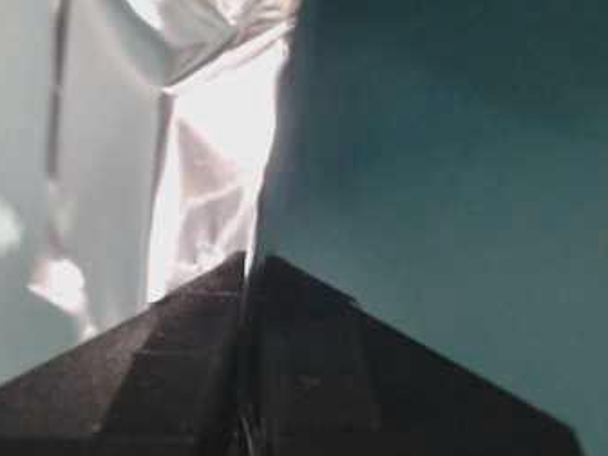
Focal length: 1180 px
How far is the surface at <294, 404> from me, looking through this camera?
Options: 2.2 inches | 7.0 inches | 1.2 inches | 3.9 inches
3.9 inches
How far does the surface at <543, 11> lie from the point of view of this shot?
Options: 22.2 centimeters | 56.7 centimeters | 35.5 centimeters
22.2 centimeters
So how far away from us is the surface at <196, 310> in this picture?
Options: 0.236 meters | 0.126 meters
0.126 meters
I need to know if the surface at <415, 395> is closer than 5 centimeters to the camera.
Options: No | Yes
No
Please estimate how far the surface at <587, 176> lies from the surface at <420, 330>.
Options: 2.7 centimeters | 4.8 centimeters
4.8 centimeters
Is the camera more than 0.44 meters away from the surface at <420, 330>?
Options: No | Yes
No
